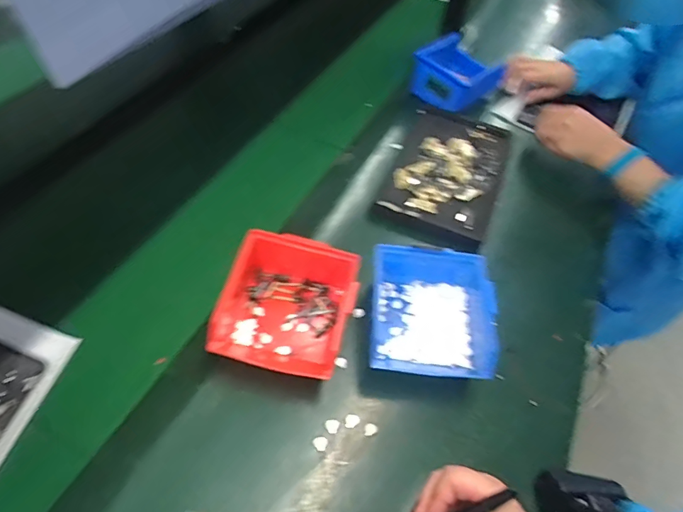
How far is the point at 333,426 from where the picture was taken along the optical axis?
0.427m

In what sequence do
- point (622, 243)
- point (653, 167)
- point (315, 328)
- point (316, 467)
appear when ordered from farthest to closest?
point (622, 243)
point (653, 167)
point (315, 328)
point (316, 467)

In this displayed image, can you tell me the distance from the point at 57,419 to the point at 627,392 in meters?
1.262

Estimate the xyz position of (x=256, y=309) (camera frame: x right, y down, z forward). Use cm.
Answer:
(-9.4, 5.9, 49.4)

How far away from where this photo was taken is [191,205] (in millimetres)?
655

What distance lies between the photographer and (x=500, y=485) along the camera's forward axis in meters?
0.349

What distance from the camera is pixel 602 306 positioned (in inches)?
28.77

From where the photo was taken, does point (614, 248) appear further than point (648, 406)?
No

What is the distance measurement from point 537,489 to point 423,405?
12.3 centimetres

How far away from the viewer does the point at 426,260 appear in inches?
19.70

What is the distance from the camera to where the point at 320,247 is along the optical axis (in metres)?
0.482

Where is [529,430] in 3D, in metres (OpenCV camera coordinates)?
(0.190, 0.176, 0.446)

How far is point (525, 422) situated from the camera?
1.474 feet

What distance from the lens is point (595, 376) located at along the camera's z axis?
1.173 metres

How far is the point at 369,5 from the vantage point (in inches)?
40.47

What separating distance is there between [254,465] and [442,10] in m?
0.821

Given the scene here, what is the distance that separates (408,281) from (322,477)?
23.3cm

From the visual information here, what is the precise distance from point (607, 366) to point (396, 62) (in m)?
0.968

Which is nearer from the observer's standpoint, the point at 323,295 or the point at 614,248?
the point at 323,295

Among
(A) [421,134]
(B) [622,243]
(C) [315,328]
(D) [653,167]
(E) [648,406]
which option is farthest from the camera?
(E) [648,406]

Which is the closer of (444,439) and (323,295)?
(444,439)

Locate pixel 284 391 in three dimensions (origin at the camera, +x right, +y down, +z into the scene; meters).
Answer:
(-0.057, 0.137, 0.450)

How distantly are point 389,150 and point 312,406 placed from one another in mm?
396
